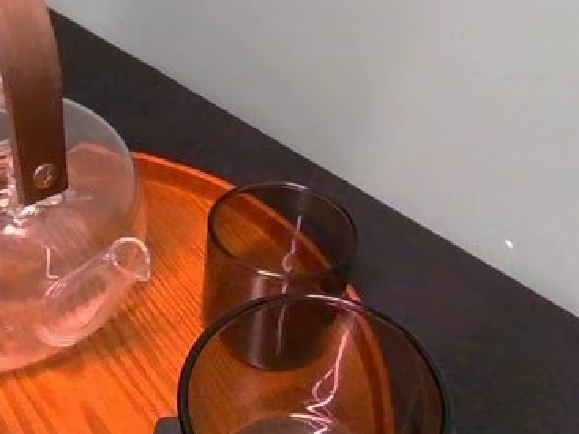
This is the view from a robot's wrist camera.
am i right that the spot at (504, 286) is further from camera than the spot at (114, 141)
yes
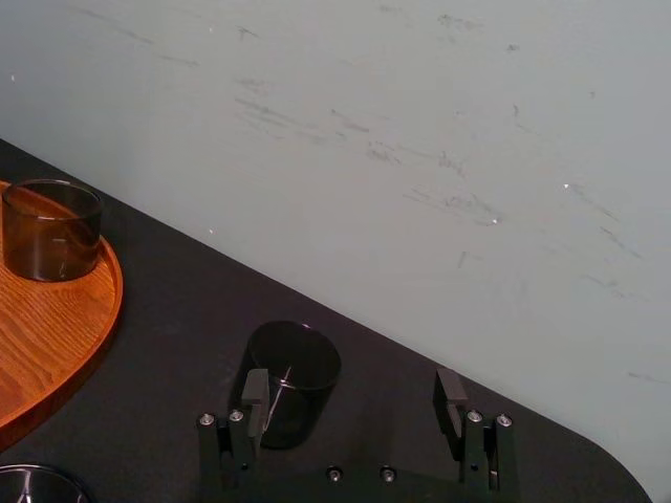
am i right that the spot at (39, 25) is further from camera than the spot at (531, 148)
yes
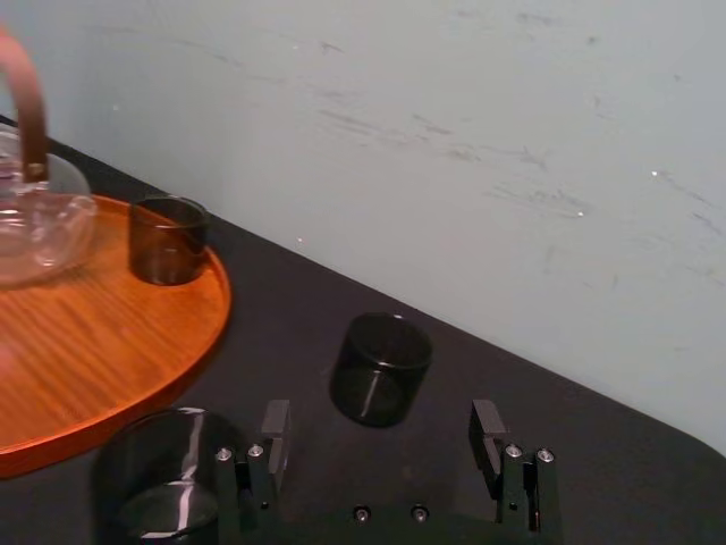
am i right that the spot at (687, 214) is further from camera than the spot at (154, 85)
no
